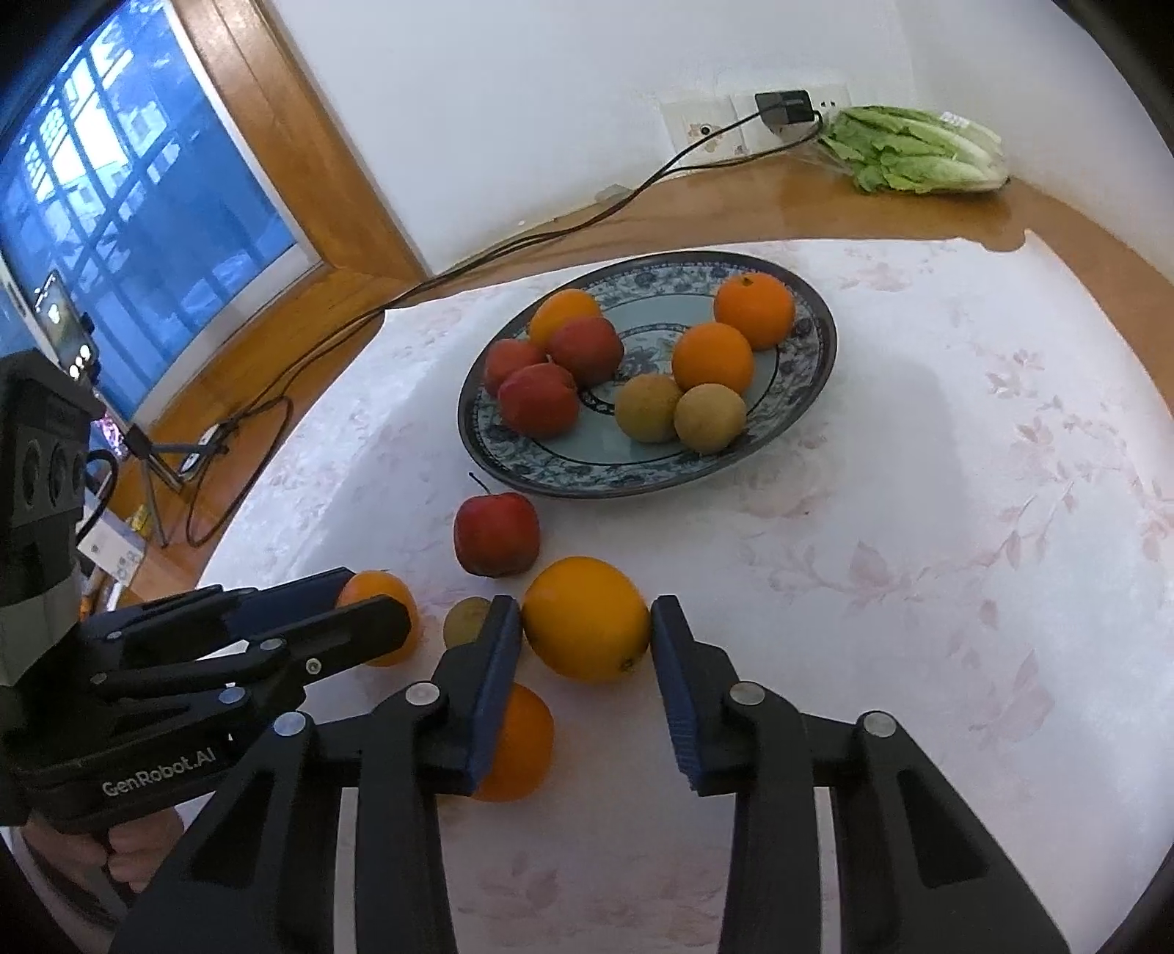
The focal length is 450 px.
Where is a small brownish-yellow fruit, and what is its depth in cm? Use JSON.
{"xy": [711, 415], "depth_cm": 14.2}
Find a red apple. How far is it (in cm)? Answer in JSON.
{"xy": [495, 528], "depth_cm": 14.5}
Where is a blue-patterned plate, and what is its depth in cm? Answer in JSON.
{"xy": [654, 296], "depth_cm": 23.7}
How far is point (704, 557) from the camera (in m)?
0.141
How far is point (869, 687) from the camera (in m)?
0.097
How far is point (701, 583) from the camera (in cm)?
13.6
